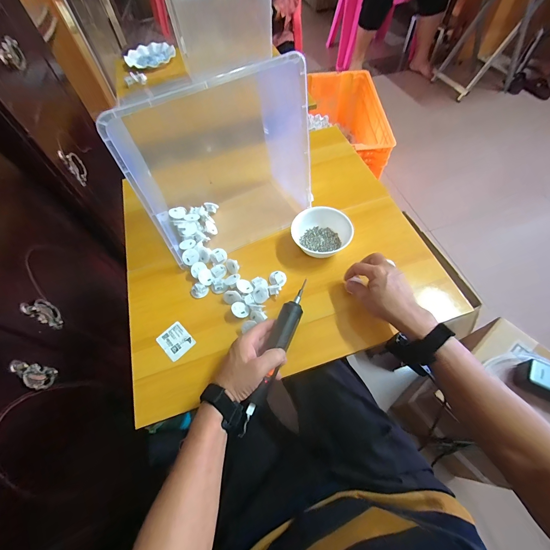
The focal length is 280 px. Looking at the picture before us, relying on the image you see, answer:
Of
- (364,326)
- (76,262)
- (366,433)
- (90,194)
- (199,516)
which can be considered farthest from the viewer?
(90,194)

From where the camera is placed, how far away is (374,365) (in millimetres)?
919

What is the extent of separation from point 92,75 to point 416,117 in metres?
1.73

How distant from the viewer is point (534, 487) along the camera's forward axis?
0.30 meters

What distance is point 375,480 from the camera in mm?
413

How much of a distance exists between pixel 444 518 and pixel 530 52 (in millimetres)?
2104

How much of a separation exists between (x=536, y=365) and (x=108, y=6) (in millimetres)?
2537

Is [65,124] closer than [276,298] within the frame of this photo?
No

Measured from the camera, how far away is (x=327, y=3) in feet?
6.16

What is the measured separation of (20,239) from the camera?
1.576ft

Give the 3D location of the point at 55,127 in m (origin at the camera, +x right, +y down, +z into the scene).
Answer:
(-0.473, -0.318, 0.600)

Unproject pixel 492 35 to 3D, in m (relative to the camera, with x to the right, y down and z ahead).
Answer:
(1.105, -1.218, 1.411)

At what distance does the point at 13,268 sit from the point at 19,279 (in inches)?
0.84

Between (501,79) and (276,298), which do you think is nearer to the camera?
(276,298)

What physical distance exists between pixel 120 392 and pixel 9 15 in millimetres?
787

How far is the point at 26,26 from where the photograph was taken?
0.59 meters

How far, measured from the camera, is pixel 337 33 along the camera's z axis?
167.8 centimetres

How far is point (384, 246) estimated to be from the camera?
62.0cm

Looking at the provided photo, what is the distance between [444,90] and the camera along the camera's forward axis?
1.52m

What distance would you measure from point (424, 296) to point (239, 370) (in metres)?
0.41

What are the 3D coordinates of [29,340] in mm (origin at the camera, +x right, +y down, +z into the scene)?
(-405, 109, 459)

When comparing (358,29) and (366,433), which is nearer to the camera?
(366,433)

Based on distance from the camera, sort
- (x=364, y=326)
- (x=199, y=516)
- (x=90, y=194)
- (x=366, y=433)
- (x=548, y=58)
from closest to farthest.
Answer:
(x=199, y=516) → (x=366, y=433) → (x=364, y=326) → (x=90, y=194) → (x=548, y=58)
